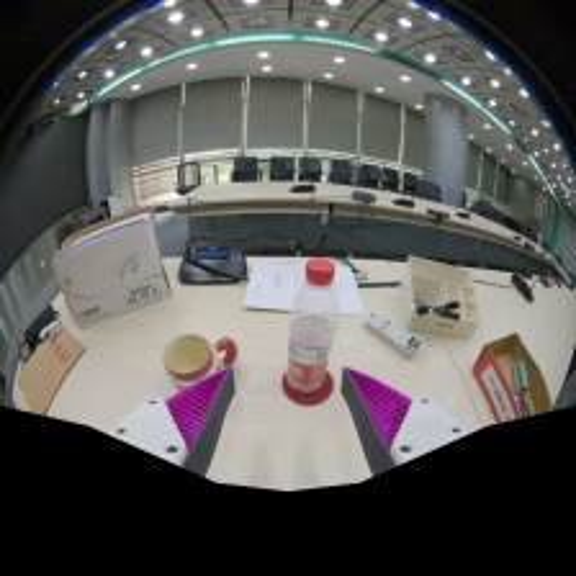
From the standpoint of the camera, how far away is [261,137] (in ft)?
13.08

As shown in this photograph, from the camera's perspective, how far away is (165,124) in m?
3.22

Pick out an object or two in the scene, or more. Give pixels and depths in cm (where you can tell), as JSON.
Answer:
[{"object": "clear container", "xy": [443, 299]}, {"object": "pink coaster", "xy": [307, 399], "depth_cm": 33.8}]

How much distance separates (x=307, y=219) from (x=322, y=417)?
1.85 meters

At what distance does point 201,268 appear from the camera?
24.02 inches

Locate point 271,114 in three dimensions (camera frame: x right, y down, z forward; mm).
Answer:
(-386, -3674, 3717)

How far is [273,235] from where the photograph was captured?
80.60 inches

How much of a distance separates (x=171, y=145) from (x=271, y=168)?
230.7cm

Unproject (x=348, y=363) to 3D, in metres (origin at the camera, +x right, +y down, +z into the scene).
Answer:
(0.113, 0.148, 0.403)

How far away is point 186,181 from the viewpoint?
13.256 ft

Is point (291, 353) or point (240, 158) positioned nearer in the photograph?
point (291, 353)

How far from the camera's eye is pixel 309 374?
0.31m

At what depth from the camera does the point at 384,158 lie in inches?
181.77

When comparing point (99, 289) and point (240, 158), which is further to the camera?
point (240, 158)

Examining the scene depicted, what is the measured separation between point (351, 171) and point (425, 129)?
197.0 cm

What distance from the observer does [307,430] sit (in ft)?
0.95

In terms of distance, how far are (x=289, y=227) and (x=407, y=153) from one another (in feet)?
16.43

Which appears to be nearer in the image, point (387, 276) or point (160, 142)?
point (387, 276)
